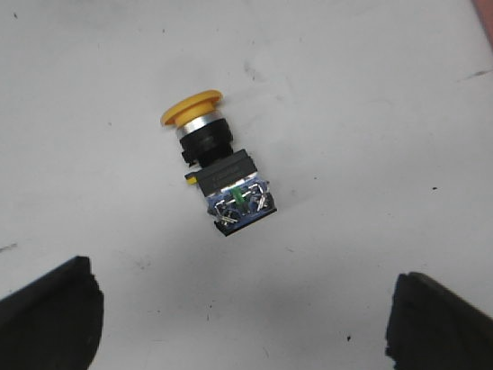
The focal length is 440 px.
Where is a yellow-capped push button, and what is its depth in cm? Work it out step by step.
Location: (200, 103)
Endpoints: (161, 123), (221, 94)
Span in pixels = √((221 - 161)² + (123 - 94)²) = 67 px
Real span ≈ 3.7 cm
Distance from the camera = focal length · real span / span in pixels = 440 · 3.7 / 67 = 24.3 cm
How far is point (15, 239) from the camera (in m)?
0.25
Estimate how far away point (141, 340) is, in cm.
25.4
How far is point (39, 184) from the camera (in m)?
0.26
